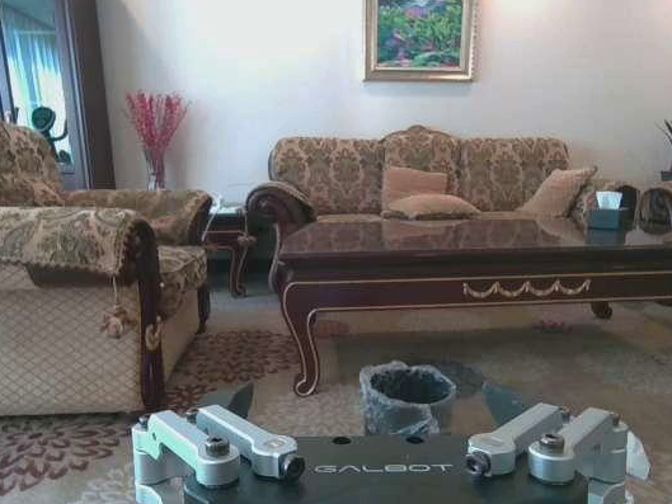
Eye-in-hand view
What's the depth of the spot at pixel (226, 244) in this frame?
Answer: 9.6 feet
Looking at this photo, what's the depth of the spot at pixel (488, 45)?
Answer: 12.0 feet
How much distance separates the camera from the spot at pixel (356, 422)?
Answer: 5.1 feet
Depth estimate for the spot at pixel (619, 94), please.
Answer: 12.4 feet
